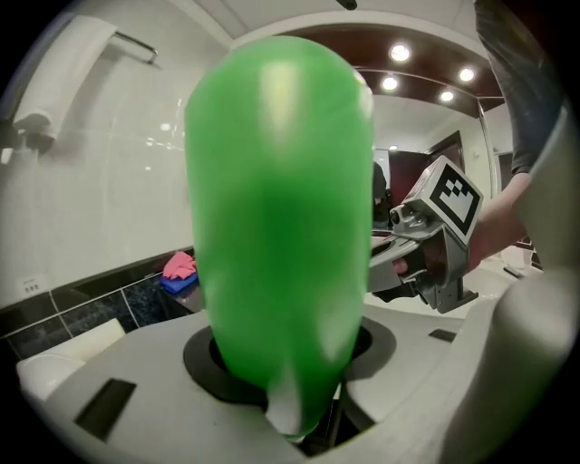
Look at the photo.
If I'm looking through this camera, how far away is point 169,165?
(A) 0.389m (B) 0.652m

A

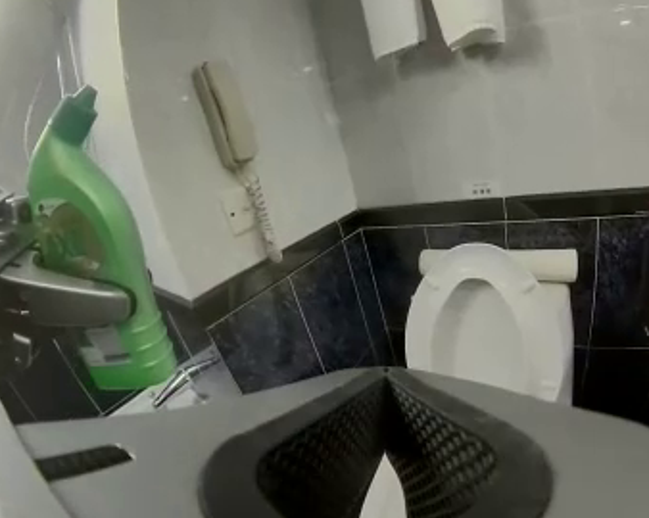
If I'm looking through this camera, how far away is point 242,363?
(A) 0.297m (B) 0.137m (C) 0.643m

C

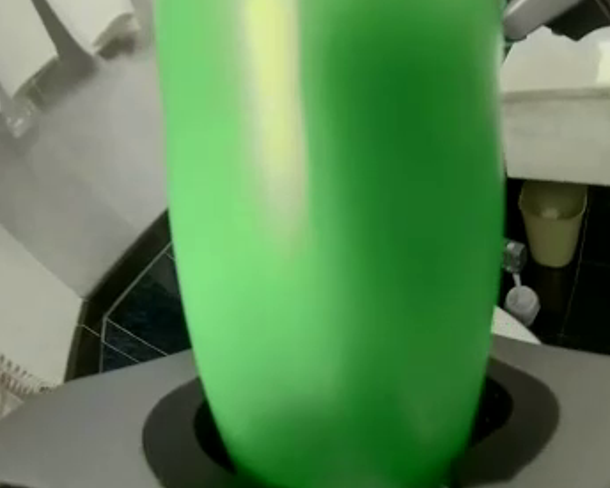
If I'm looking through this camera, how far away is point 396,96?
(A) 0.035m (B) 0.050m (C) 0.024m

A

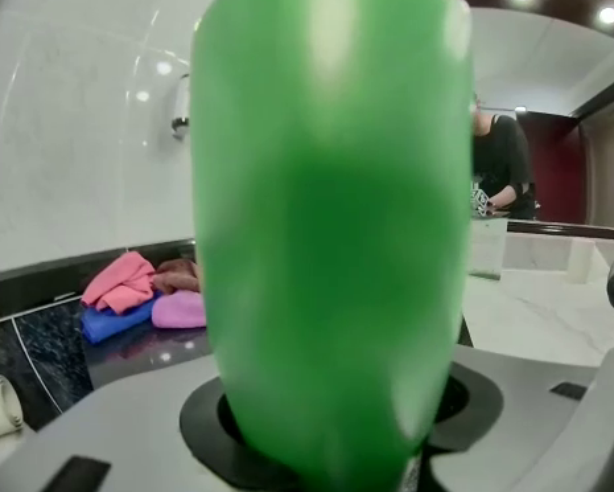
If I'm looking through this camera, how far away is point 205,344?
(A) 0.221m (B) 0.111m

A

